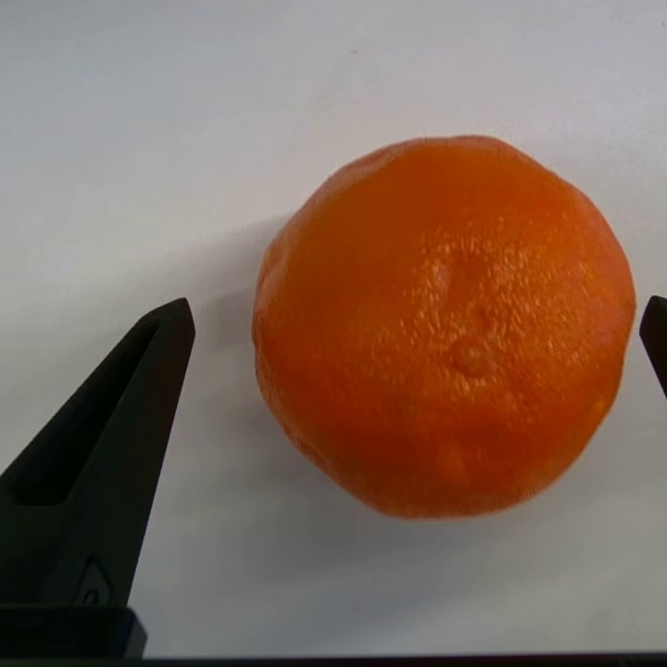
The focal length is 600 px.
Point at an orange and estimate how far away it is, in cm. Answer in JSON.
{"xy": [443, 313], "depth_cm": 8.7}
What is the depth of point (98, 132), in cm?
14.9
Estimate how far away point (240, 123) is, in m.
0.153
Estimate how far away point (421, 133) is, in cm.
15.8
